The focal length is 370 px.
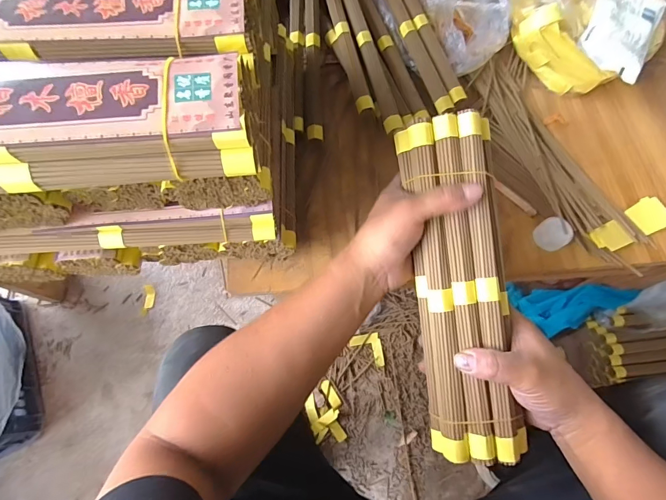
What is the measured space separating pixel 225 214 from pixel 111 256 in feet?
0.456

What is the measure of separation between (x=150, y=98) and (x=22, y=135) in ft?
0.248

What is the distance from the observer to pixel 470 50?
540 millimetres

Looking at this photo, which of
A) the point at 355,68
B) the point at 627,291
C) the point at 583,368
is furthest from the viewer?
the point at 583,368

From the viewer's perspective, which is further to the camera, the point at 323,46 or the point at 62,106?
the point at 323,46

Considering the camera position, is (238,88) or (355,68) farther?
(355,68)

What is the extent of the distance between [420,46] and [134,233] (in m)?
0.464

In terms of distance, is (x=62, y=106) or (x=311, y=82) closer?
(x=62, y=106)

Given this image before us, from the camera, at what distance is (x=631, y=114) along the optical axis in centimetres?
53.0

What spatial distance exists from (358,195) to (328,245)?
8.2cm

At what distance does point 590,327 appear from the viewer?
0.754m

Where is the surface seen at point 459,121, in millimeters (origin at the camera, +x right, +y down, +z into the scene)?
(116, -118, 336)

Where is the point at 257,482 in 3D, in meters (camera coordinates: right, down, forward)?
(-0.072, 0.219, 0.347)

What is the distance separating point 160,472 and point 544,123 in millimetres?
601

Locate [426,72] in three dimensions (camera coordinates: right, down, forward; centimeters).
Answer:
(13.5, -25.5, 52.8)

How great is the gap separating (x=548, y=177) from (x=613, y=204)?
0.090 meters

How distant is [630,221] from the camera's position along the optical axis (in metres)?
0.463

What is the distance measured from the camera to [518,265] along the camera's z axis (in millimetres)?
454

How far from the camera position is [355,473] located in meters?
0.736

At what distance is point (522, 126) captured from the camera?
19.76 inches

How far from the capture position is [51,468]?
73.5cm

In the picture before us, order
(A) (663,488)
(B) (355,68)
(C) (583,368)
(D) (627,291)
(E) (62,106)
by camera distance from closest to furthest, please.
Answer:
(E) (62,106) → (A) (663,488) → (B) (355,68) → (D) (627,291) → (C) (583,368)

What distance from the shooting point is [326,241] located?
46.0 cm
